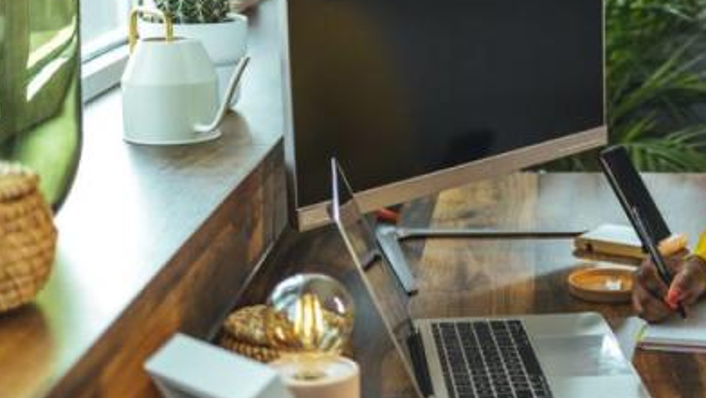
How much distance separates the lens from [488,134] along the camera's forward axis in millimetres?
1963

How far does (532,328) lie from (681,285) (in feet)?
0.65

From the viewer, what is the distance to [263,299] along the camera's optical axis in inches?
74.0

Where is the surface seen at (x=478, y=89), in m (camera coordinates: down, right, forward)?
(-0.13, 0.15, 1.93)

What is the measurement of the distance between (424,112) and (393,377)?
1.21ft

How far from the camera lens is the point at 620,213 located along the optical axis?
2.35m

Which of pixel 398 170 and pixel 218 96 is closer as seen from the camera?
pixel 398 170

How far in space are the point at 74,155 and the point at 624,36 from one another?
75.2 inches

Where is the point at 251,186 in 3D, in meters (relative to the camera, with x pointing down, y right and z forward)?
(-0.01, -0.12, 1.94)

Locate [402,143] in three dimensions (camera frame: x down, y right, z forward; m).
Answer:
(-0.06, 0.05, 1.83)

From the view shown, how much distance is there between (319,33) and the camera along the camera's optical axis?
1.68 metres

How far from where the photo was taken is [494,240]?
2.20 metres

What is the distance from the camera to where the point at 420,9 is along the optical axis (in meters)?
1.81

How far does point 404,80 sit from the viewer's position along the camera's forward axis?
180 centimetres

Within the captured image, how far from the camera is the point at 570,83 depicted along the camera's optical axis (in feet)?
6.84

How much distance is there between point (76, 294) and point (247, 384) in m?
0.35

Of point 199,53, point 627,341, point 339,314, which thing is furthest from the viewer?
point 199,53

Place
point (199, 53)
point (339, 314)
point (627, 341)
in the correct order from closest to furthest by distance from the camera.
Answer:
1. point (339, 314)
2. point (627, 341)
3. point (199, 53)

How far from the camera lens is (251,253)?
1.96 meters

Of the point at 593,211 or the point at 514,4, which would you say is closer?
the point at 514,4

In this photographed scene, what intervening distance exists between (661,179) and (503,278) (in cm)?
65

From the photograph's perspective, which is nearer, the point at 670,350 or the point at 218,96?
the point at 670,350

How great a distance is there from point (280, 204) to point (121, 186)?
36 cm
